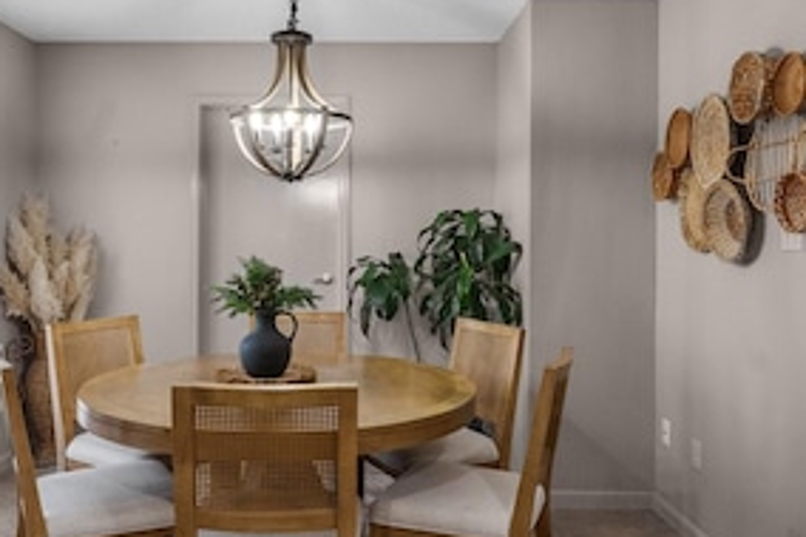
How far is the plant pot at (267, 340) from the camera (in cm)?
282.0
